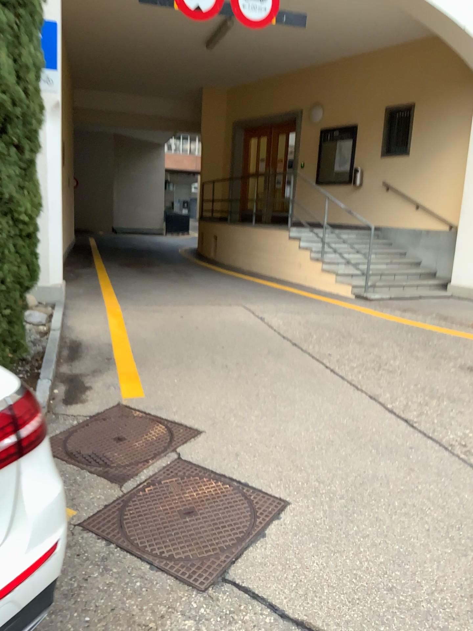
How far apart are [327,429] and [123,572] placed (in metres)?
1.66

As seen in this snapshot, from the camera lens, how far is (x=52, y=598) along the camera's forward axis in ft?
6.09

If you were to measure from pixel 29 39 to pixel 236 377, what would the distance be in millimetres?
2623

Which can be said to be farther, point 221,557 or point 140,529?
point 140,529

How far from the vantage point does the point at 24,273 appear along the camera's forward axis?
3295 mm

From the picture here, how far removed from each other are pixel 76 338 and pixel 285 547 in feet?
9.93

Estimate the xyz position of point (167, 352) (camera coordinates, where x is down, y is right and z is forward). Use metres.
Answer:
(0.38, -0.59, 4.58)

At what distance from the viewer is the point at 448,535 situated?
92.6 inches

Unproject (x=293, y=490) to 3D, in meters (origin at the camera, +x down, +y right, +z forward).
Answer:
(0.91, 0.29, 2.64)

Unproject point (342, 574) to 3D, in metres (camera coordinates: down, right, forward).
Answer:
(1.05, 0.42, 2.08)

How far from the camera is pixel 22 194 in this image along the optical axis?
3.14m

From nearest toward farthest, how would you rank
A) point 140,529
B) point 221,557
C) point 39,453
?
point 39,453, point 221,557, point 140,529

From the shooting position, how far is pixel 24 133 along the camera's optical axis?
303 centimetres

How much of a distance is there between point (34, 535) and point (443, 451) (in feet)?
8.27

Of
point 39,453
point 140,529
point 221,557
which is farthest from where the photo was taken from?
point 140,529

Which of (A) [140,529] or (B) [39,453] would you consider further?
(A) [140,529]

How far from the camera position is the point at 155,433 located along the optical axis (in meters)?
3.15

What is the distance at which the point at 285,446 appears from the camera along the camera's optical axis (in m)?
3.09

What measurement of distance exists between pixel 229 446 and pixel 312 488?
1.96 ft

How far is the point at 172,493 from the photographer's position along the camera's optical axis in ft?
8.44

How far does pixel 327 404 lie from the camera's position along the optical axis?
12.3ft

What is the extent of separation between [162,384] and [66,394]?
68 cm
